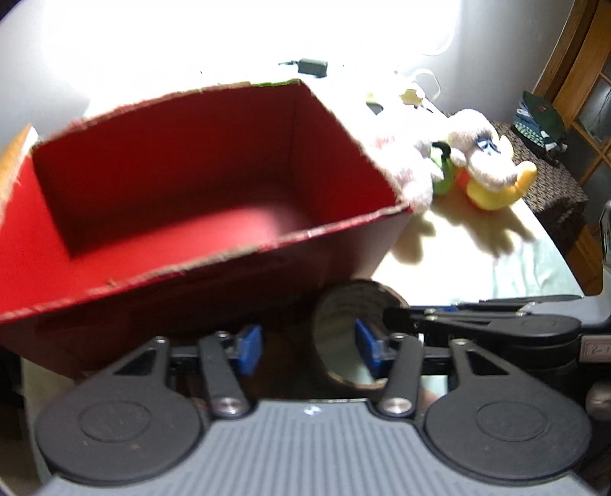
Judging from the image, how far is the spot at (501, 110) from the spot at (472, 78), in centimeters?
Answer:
29.9 centimeters
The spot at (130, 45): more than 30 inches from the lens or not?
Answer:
No
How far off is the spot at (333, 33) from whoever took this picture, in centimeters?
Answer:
56.2 centimeters
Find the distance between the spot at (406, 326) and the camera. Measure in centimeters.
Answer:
18.8 centimeters
